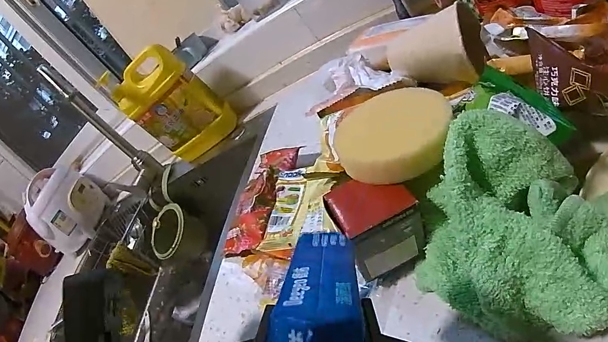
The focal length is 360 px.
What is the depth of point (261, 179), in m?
0.391
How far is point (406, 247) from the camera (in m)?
0.234
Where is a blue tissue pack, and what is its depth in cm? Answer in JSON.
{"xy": [316, 323], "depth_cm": 9.1}
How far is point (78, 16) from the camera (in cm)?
71.9
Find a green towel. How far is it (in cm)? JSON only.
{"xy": [523, 257], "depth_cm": 16.3}
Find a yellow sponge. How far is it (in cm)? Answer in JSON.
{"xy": [392, 136], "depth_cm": 23.2}
